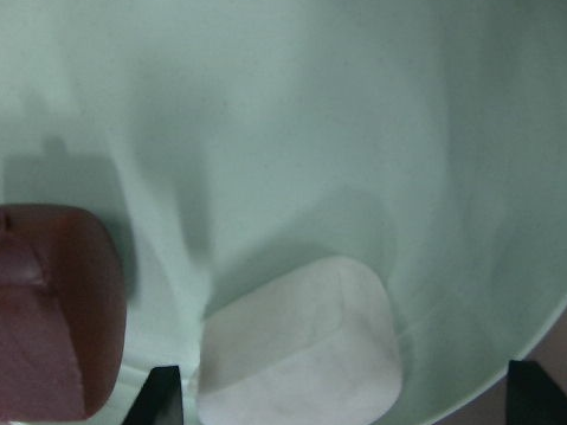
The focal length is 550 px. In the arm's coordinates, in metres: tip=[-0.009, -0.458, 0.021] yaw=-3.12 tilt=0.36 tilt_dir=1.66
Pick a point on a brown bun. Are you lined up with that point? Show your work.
Brown bun: pixel (29, 313)
Where the gripper would land: (340, 380)
Error right in the image ≈ -0.074 m
Error up in the image ≈ 0.042 m
Image right, in the arm's axes = (cos(yaw), sin(yaw)) = (cos(-3.12), sin(-3.12)) = (-1.000, -0.022)
Image up, in the arm's axes = (-sin(yaw), cos(yaw)) = (0.022, -1.000)
Move = error right · image right + error up · image up = -0.074 · (-1.000, -0.022) + 0.042 · (0.022, -1.000) = (0.075, -0.040) m
Target = tip + move = (-0.009, -0.458) + (0.075, -0.040) = (0.066, -0.498) m
Distance to move = √(0.075² + (-0.040)²) = 0.085 m
Lined up (within 0.02 m)? 0.085 ≥ 0.02, so no
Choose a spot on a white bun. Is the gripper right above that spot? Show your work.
White bun: pixel (302, 354)
Where the gripper would land: (340, 380)
Error right in the image ≈ -0.012 m
Error up in the image ≈ 0.021 m
Image right, in the arm's axes = (cos(yaw), sin(yaw)) = (cos(-3.12), sin(-3.12)) = (-1.000, -0.022)
Image up, in the arm's axes = (-sin(yaw), cos(yaw)) = (0.022, -1.000)
Move = error right · image right + error up · image up = -0.012 · (-1.000, -0.022) + 0.021 · (0.022, -1.000) = (0.012, -0.021) m
Target = tip + move = (-0.009, -0.458) + (0.012, -0.021) = (0.003, -0.479) m
Distance to move = √(0.012² + (-0.021)²) = 0.024 m
Lined up (within 0.02 m)? 0.024 ≥ 0.02, so no
